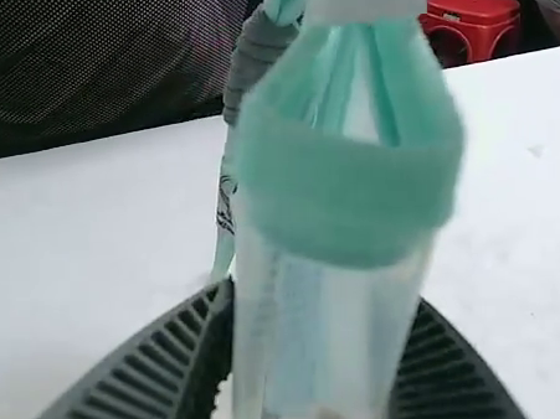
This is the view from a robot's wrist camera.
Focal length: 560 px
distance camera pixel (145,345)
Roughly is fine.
107 mm
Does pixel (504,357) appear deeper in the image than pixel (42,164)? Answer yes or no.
no
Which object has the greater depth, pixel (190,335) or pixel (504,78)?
pixel (504,78)
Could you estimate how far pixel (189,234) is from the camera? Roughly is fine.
306 mm
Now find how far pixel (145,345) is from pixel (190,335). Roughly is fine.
9 mm
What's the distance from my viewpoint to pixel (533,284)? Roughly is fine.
301 mm
